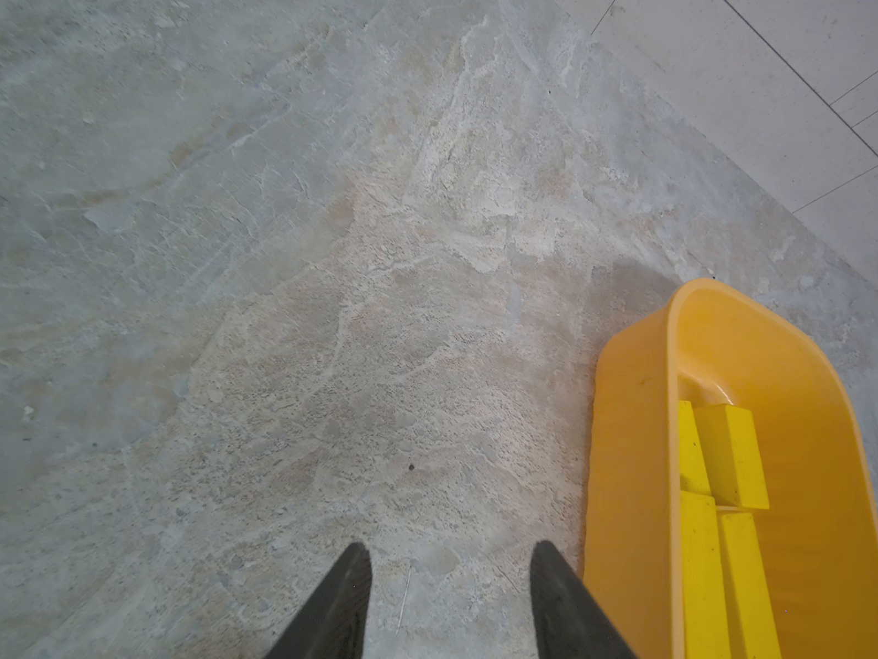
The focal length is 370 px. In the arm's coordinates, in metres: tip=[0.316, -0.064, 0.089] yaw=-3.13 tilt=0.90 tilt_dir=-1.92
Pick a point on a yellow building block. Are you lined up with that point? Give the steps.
Yellow building block: pixel (701, 554)
Spot straight below the gripper: (379, 527)
Error right in the image ≈ 0.175 m
Error up in the image ≈ -0.017 m
Image right, in the arm's axes = (cos(yaw), sin(yaw)) = (cos(-3.13), sin(-3.13)) = (-1.000, -0.012)
Image up, in the arm's axes = (-sin(yaw), cos(yaw)) = (0.012, -1.000)
Move = error right × image right + error up × image up = 0.175 × (-1.000, -0.012) + (-0.017) × (0.012, -1.000) = (-0.175, 0.015) m
New position = tip + move = (0.316, -0.064) + (-0.175, 0.015) = (0.141, -0.049) m
Length of the move = √((-0.175)² + 0.015²) = 0.176 m
Lined up (within 0.02 m)? 0.176 ≥ 0.02, so no
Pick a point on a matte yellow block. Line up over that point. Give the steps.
Matte yellow block: pixel (694, 471)
Spot straight below the gripper: (379, 527)
Error right in the image ≈ 0.184 m
Error up in the image ≈ 0.023 m
Image right, in the arm's axes = (cos(yaw), sin(yaw)) = (cos(-3.13), sin(-3.13)) = (-1.000, -0.012)
Image up, in the arm's axes = (-sin(yaw), cos(yaw)) = (0.012, -1.000)
Move = error right × image right + error up × image up = 0.184 × (-1.000, -0.012) + 0.023 × (0.012, -1.000) = (-0.184, -0.025) m
New position = tip + move = (0.316, -0.064) + (-0.184, -0.025) = (0.132, -0.089) m
Length of the move = √((-0.184)² + (-0.025)²) = 0.186 m
Lined up before moving (within 0.02 m)? 0.186 ≥ 0.02, so no
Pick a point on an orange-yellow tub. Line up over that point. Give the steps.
Orange-yellow tub: pixel (712, 351)
Spot straight below the gripper: (379, 527)
Error right in the image ≈ 0.216 m
Error up in the image ≈ 0.097 m
Image right, in the arm's axes = (cos(yaw), sin(yaw)) = (cos(-3.13), sin(-3.13)) = (-1.000, -0.012)
Image up, in the arm's axes = (-sin(yaw), cos(yaw)) = (0.012, -1.000)
Move = error right × image right + error up × image up = 0.216 × (-1.000, -0.012) + 0.097 × (0.012, -1.000) = (-0.215, -0.100) m
New position = tip + move = (0.316, -0.064) + (-0.215, -0.100) = (0.101, -0.164) m
Length of the move = √((-0.215)² + (-0.100)²) = 0.237 m
Lined up before moving (within 0.02 m)? 0.237 ≥ 0.02, so no
